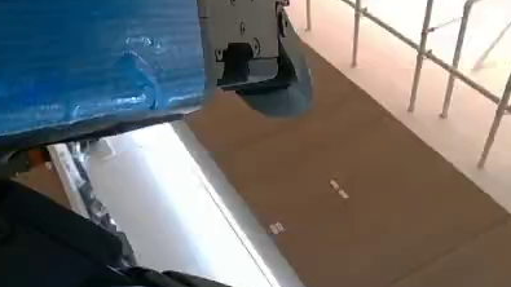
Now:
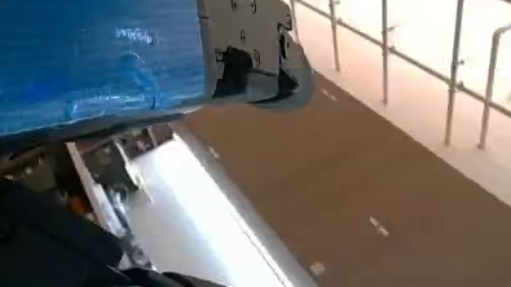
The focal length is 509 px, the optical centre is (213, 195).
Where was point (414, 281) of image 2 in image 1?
[370, 244]
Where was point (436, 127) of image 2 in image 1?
[402, 93]
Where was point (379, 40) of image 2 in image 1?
[353, 1]
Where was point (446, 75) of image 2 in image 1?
[416, 42]
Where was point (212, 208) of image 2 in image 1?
[174, 163]
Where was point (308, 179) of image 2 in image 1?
[272, 138]
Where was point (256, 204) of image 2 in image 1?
[219, 161]
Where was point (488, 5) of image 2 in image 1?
out of view
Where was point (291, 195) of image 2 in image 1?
[255, 154]
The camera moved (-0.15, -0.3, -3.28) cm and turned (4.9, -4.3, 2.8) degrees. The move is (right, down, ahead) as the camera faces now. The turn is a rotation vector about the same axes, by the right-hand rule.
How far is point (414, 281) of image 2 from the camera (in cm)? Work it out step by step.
Same point in image 1: (370, 244)
Lens distortion: small
Corrected for the turn = (370, 244) rotated by (-4.9, 4.3, -2.8) degrees = (418, 281)
Shift in x = 418 - 414 = 4 px, too small to triangulate
Depth ≈ 207.6 cm
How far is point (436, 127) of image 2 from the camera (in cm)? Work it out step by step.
Same point in image 1: (402, 93)
Lens distortion: small
Corrected for the turn = (402, 93) rotated by (-4.9, 4.3, -2.8) degrees = (439, 125)
Shift in x = 439 - 436 = 3 px, too small to triangulate
Depth ≈ 294.0 cm
